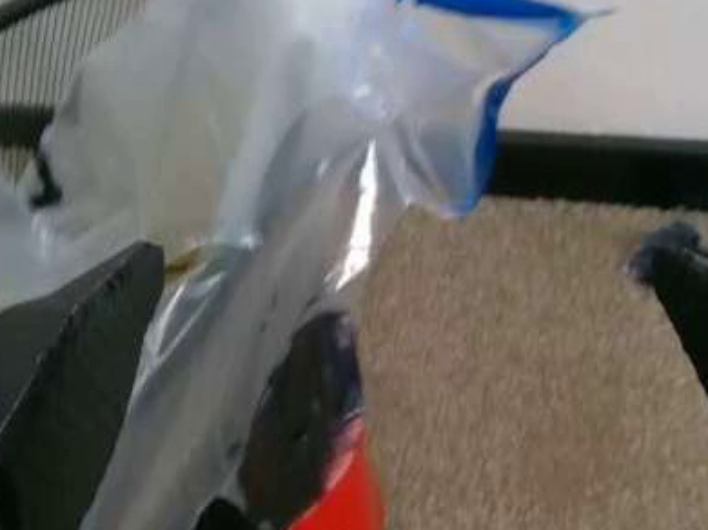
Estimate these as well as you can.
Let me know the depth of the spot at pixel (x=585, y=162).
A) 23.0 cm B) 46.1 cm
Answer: B
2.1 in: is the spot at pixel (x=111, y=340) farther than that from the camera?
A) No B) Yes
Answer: B
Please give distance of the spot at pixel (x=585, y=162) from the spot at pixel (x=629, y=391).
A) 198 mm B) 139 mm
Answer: B
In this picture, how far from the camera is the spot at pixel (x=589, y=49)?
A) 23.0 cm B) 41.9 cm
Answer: B
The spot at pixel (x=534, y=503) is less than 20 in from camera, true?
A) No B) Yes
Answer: B
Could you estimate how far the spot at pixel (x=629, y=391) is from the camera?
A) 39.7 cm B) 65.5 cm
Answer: A
